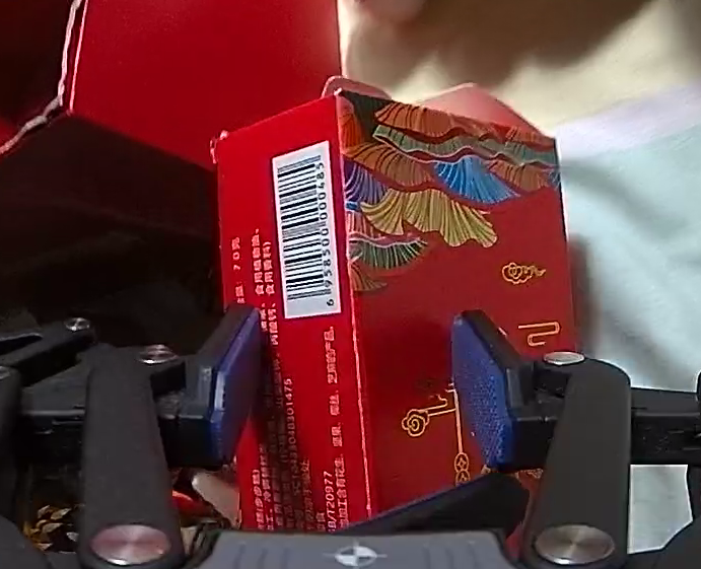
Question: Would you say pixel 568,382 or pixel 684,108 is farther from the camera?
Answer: Pixel 684,108 is the more distant one.

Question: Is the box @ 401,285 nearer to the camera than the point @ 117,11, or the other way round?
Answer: That's the box.

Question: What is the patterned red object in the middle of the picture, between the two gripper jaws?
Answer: A red cardboard box

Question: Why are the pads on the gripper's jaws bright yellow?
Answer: They aren't yellow; they're blue.

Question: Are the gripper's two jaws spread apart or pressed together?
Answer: Spread apart

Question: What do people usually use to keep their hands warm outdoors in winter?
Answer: Gloves or mittens

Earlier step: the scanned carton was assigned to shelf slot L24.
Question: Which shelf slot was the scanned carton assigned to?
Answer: The scanned carton was assigned to shelf slot L24.

